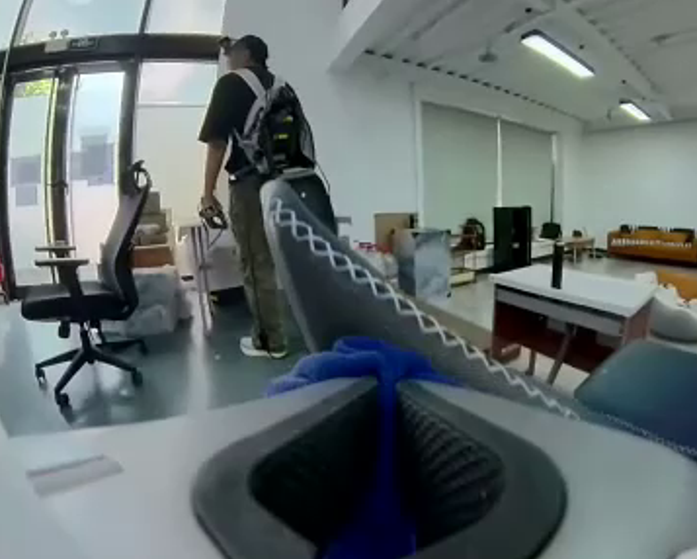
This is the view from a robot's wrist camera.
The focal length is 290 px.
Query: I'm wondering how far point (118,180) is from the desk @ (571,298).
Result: 12.4 feet
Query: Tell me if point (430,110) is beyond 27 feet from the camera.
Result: nope
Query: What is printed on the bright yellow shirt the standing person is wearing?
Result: The standing person's shirt is black, not bright yellow.
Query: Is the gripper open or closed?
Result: Closed on blue material
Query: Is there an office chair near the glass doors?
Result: Yes, an office chair stands near the glass doors.
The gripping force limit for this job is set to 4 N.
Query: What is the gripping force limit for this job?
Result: The gripping force limit is 4 N.
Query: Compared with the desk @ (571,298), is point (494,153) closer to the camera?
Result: nope
